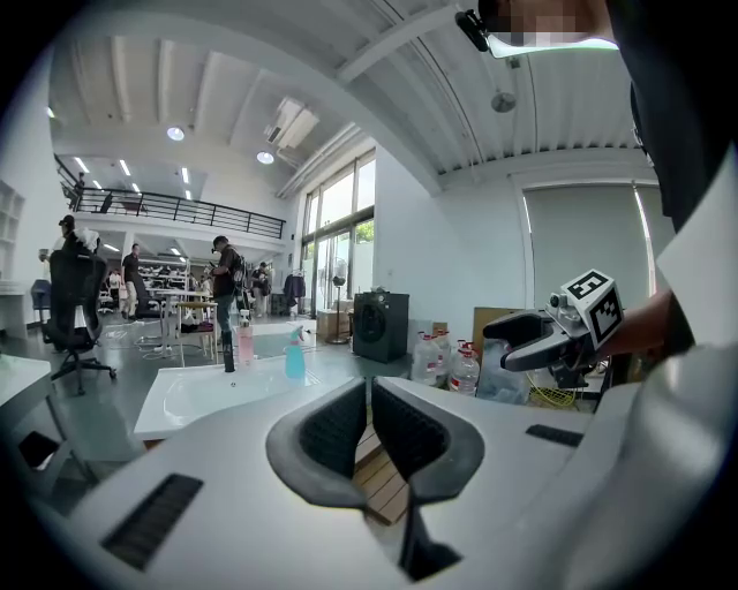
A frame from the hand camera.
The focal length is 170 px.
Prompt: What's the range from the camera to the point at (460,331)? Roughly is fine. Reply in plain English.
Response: The point at (460,331) has a depth from the camera of 2.4 metres.

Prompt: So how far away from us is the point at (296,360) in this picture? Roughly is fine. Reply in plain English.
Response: The point at (296,360) is at a depth of 0.7 metres.

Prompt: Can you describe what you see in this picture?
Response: A bright, high-ceilinged workspace with a white sink, bottles, a dark front-loading washing machine, desks and several people in the background, with gripper jaws in the foreground.

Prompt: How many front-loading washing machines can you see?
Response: There is one front-loading washing machine.

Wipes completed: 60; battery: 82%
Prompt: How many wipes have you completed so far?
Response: 60 wipes

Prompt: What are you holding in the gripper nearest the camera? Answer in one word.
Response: Nothing

